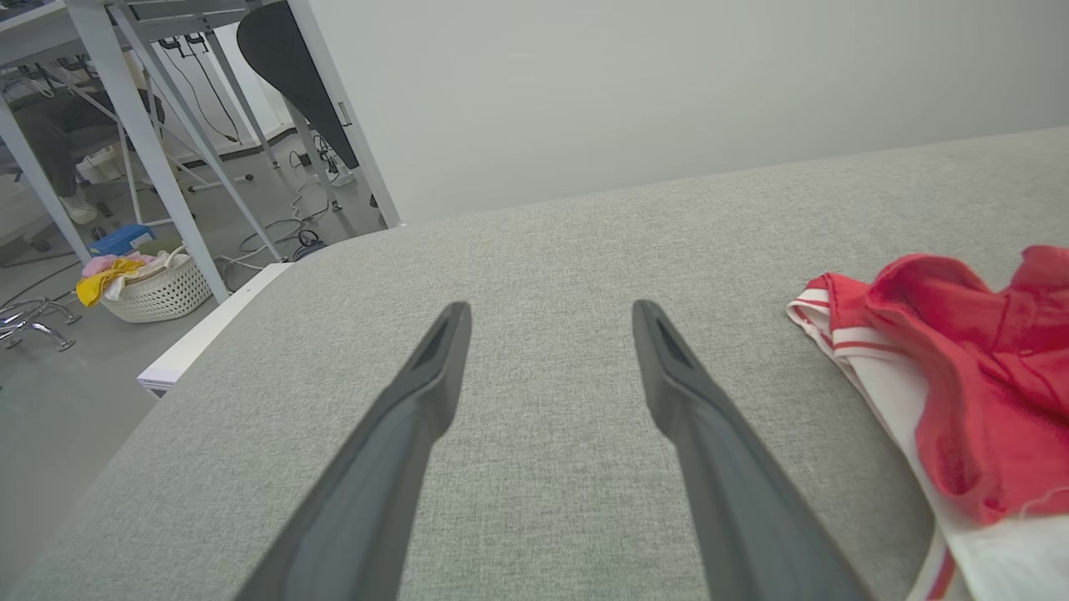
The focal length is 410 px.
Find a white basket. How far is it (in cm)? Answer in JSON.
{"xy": [164, 295], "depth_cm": 109.3}
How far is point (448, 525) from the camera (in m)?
0.18
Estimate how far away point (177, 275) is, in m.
1.12
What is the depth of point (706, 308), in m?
0.24
